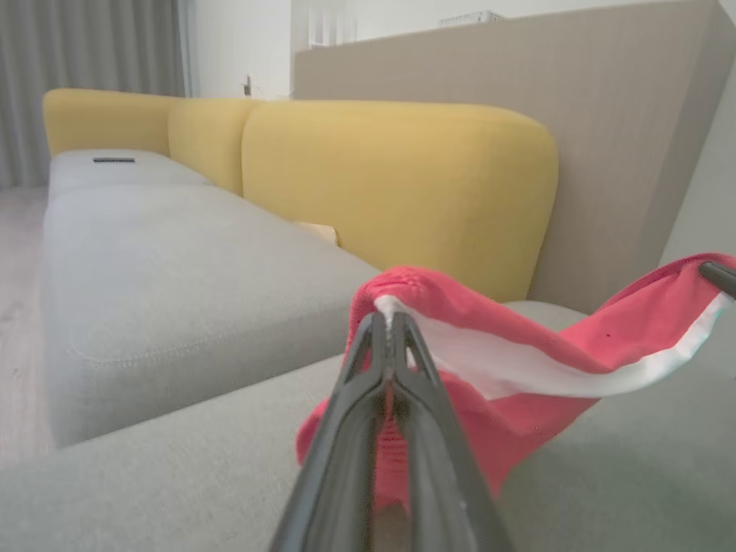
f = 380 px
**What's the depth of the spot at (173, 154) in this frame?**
231.1 cm

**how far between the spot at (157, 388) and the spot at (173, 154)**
222.5 cm

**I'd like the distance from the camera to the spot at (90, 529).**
22.2 cm

